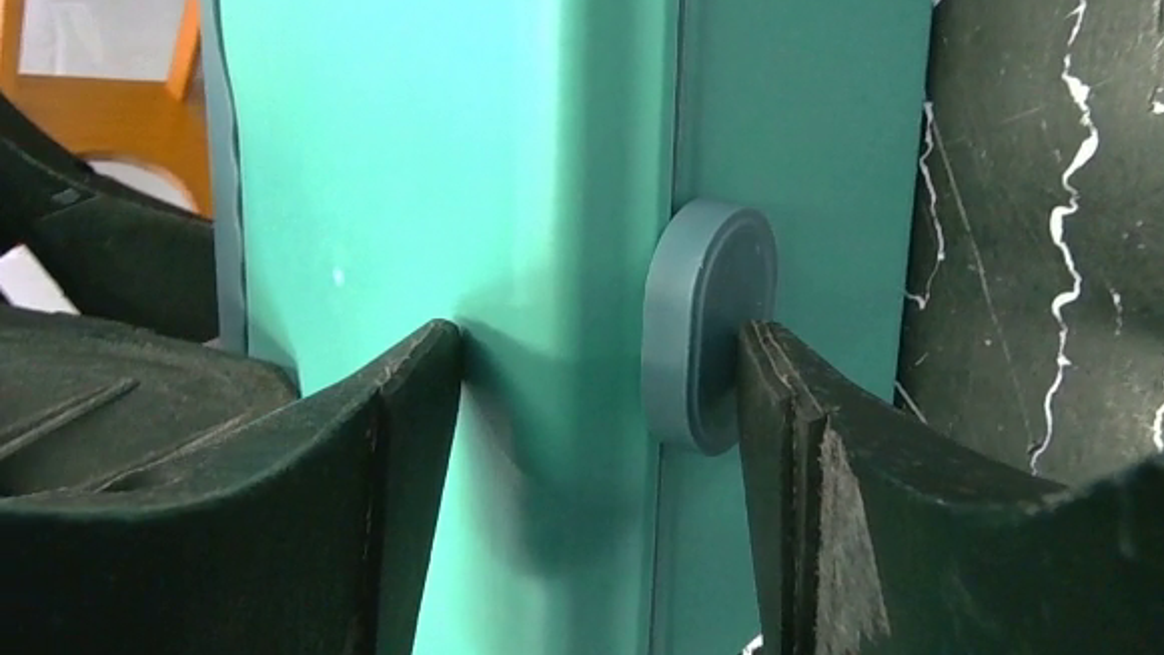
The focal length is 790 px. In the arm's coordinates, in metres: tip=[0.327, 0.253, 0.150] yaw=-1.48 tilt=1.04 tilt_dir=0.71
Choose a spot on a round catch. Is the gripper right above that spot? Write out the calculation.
Round catch: pixel (706, 323)
Spot straight below the gripper: (599, 334)
Offset right in the picture ≈ 0.025 m
Offset up in the picture ≈ 0.005 m
Picture right, in the arm's axes = (cos(yaw), sin(yaw)) = (cos(-1.48), sin(-1.48)) = (0.091, -0.996)
Picture up, in the arm's axes = (-sin(yaw), cos(yaw)) = (0.996, 0.091)
Move = offset right * picture right + offset up * picture up = 0.025 * (0.091, -0.996) + 0.005 * (0.996, 0.091) = (0.007, -0.024) m
Target = tip + move = (0.327, 0.253) + (0.007, -0.024) = (0.334, 0.229) m
Distance to move = sqrt(0.007^2 + (-0.024)^2) = 0.025 m
Lined up (within 0.02 m)? 0.025 >= 0.02, so no
